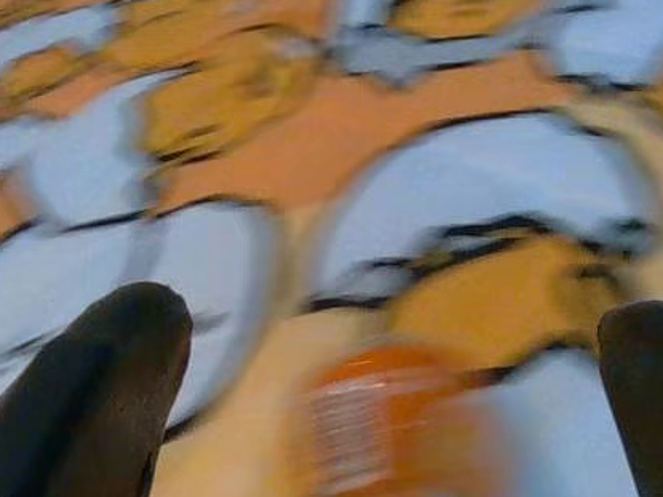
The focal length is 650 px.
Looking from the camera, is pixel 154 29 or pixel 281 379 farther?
pixel 154 29

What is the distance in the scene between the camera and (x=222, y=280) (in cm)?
28.9

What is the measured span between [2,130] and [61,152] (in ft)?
0.277

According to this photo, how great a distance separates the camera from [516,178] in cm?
28.1

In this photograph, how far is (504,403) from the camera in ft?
0.679

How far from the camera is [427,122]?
1.087ft

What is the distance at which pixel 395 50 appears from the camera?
395mm

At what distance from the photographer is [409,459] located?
0.519 feet

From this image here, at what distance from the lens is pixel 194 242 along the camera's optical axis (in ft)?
1.033

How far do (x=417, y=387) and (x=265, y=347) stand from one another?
0.305ft

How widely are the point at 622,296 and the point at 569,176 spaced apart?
6.8 centimetres

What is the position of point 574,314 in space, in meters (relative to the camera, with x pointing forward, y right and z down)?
(0.224, 0.084, 0.023)

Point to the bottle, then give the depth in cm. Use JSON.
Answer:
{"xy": [384, 473], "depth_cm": 15.7}

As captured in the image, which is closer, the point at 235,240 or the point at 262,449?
the point at 262,449

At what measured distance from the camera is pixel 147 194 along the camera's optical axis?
14.08 inches

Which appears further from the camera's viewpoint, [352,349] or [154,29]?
[154,29]

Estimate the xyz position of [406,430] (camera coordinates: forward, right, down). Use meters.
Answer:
(0.163, 0.019, 0.046)

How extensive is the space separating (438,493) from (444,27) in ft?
1.027
